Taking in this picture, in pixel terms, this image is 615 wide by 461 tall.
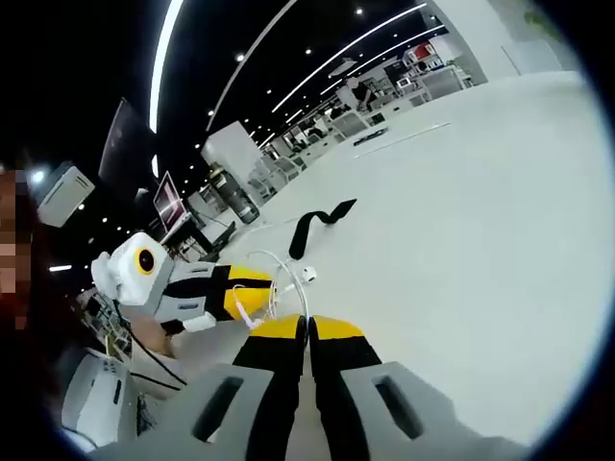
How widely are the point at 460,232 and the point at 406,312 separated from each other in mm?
76

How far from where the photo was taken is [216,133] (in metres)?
4.16

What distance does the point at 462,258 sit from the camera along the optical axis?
0.11 metres

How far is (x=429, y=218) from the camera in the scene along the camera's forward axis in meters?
0.16

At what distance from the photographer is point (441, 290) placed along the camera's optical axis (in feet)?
0.33

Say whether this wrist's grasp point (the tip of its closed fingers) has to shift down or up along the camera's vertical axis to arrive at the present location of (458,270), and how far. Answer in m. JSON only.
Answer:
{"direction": "up", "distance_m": 0.028}

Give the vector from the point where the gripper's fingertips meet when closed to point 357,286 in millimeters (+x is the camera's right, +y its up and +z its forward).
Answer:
(30, 10, 24)

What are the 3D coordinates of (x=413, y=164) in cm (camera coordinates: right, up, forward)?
(16.5, 9.8, 26.9)

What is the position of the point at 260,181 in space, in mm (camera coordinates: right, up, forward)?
(-992, 1047, 4330)

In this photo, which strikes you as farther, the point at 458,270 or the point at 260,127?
the point at 260,127

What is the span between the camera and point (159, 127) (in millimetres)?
2577

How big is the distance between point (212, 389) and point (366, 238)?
0.594 feet

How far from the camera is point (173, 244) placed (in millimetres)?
861

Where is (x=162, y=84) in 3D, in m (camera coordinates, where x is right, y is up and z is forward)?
(-1.794, 1.802, 1.572)

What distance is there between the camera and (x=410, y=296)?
0.374 ft

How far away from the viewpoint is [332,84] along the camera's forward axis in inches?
187.97

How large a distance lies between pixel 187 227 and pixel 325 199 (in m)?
0.83

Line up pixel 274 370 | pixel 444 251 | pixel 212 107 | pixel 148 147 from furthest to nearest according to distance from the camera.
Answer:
pixel 212 107 → pixel 148 147 → pixel 444 251 → pixel 274 370

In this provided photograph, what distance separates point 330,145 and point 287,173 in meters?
1.15

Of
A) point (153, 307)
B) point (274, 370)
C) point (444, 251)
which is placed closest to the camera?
point (274, 370)

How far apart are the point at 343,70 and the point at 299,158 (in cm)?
349.0

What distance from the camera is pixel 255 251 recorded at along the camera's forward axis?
0.38 m

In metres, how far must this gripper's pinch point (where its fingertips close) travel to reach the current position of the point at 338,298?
0.03

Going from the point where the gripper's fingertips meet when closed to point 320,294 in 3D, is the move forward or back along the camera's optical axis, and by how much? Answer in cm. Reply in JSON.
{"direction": "forward", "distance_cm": 4.3}

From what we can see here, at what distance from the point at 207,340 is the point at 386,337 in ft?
0.71

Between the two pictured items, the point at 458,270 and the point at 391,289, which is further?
the point at 391,289
